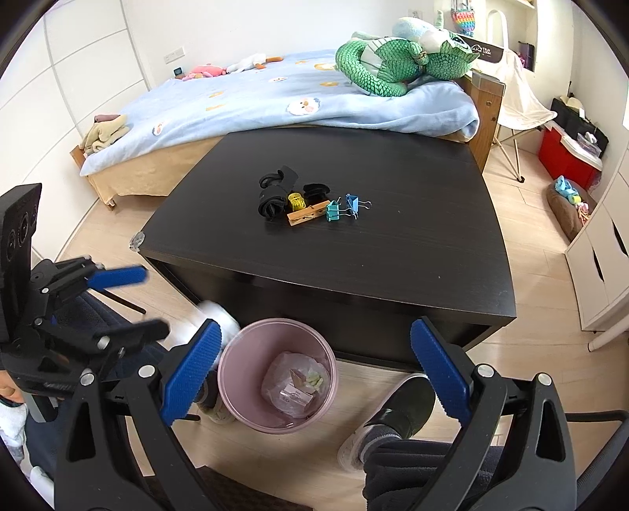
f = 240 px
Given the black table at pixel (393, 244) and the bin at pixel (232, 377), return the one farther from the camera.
the bin
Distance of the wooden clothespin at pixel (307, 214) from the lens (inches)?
~12.3 in
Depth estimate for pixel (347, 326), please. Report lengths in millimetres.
~382 mm
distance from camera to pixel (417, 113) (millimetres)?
~427 mm
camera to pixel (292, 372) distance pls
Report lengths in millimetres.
~521 mm
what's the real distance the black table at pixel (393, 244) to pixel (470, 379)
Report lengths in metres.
~0.225 m
